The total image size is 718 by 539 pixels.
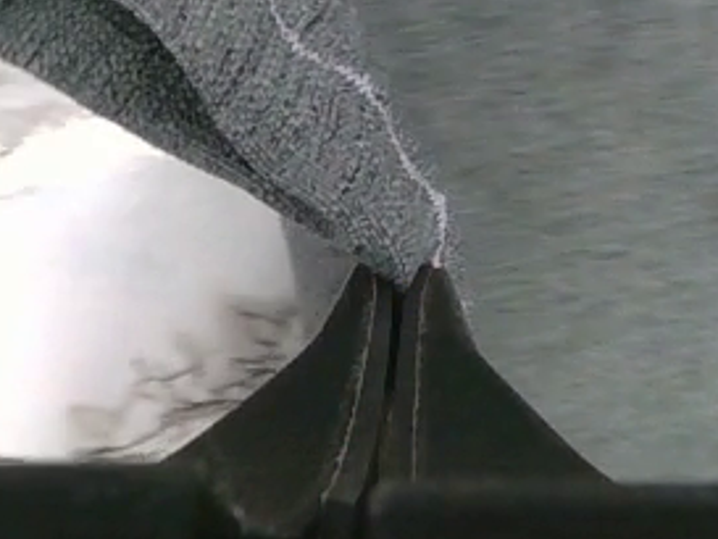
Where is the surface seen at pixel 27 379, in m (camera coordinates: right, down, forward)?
(-0.069, 0.023, 0.225)

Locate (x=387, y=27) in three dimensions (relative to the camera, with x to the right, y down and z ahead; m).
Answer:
(0.005, -0.046, 0.191)

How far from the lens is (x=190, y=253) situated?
8.40 inches

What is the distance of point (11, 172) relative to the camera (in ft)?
0.66

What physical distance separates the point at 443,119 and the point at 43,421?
10.8 centimetres

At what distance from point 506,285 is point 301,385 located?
12.6 centimetres

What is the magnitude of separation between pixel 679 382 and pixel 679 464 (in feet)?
0.08

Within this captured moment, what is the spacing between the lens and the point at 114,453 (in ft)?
0.78

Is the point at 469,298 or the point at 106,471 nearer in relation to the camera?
the point at 106,471

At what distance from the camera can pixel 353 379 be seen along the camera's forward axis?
10.1 centimetres

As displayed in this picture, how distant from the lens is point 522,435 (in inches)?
3.41

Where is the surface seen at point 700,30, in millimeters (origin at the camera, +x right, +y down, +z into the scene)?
(68, -47, 195)

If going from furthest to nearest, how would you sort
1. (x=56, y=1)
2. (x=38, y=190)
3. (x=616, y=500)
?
(x=38, y=190), (x=56, y=1), (x=616, y=500)

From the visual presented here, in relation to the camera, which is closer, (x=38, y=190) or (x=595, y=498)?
(x=595, y=498)

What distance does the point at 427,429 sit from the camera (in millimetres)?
87

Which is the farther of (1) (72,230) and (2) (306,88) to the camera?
(1) (72,230)

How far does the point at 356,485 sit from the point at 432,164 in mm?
134

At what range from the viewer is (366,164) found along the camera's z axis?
142mm

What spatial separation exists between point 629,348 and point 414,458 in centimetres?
16.1

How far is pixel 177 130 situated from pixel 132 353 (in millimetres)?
92

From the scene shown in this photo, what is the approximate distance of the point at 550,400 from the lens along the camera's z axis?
23.7 cm

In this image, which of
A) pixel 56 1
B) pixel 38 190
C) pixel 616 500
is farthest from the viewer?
pixel 38 190

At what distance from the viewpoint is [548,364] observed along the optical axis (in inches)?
9.13
